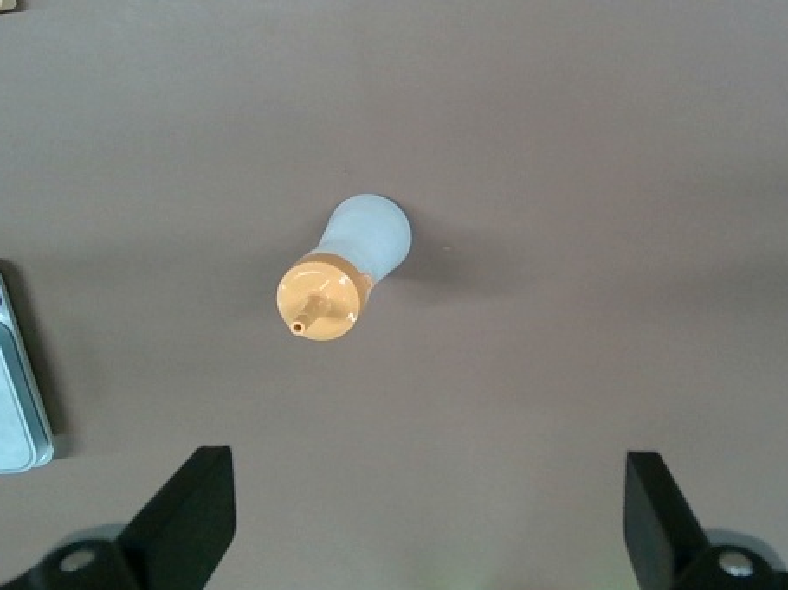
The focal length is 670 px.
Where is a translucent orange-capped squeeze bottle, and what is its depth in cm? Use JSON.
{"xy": [364, 244], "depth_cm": 46.6}
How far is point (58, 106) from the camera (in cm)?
55.6
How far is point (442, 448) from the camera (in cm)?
62.3
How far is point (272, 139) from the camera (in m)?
0.555
